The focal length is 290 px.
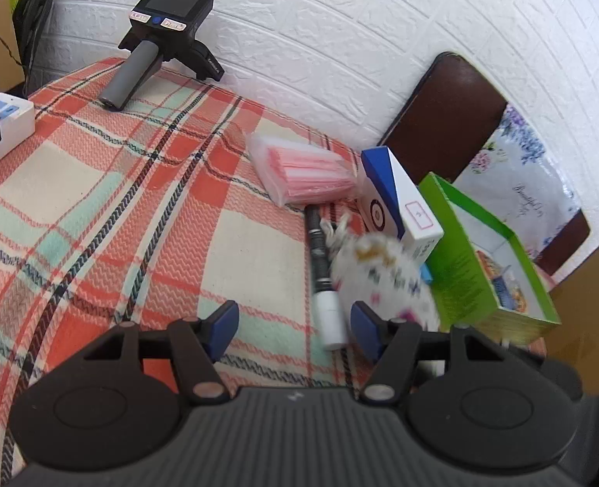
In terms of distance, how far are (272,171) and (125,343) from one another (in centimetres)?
20.7

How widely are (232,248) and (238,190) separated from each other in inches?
2.55

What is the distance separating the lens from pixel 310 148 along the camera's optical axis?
302mm

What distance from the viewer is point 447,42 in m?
0.342

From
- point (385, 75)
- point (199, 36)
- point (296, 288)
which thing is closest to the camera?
point (296, 288)

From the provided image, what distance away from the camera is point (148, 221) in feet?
0.578

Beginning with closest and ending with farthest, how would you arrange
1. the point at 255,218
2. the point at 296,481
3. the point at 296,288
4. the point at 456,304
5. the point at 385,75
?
the point at 296,481 → the point at 296,288 → the point at 255,218 → the point at 456,304 → the point at 385,75

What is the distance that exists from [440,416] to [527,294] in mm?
509

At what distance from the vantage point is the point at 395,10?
1.034 feet

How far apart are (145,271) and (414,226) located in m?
0.203

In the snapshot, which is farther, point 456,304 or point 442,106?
point 442,106

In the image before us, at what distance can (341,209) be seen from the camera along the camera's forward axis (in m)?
0.312

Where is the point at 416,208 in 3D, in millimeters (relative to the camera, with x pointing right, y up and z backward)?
(103, 30, -238)

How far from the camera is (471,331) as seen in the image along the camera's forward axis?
84 mm

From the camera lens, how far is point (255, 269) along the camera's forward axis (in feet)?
0.679

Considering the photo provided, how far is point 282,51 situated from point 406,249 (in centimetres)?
35.0

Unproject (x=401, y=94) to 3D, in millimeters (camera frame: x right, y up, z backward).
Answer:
(173, 248, -419)

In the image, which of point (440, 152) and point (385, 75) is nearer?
point (385, 75)

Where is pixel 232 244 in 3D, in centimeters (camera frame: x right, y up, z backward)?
(-4.9, 0.0, -21.0)

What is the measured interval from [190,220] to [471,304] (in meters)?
0.264

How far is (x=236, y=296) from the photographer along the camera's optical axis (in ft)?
0.609

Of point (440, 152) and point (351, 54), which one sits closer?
point (351, 54)

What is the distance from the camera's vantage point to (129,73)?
0.767 ft
